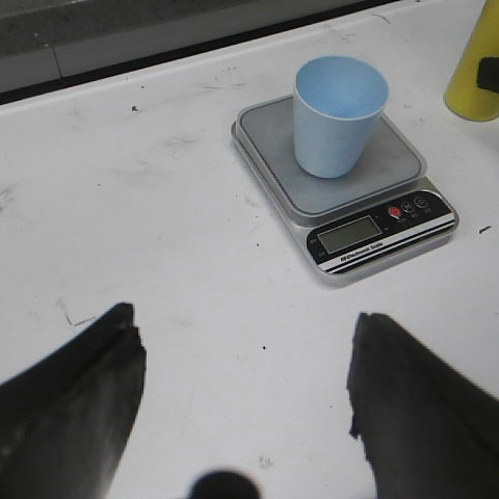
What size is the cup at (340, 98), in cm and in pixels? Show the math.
Real span ≈ 9.9 cm
Edge pixels: (340, 56), (340, 175)
Apparent span = 175 - 56 = 119 px
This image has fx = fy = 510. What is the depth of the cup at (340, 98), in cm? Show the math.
Depth = focal length * real span / apparent span = 510 * 9.9 / 119 = 42.4 cm
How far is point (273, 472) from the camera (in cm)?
34.7
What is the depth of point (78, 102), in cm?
55.0
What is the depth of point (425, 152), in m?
0.534
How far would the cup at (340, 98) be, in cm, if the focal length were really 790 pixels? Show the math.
Depth = focal length * real span / apparent span = 790 * 9.9 / 119 = 65.7 cm
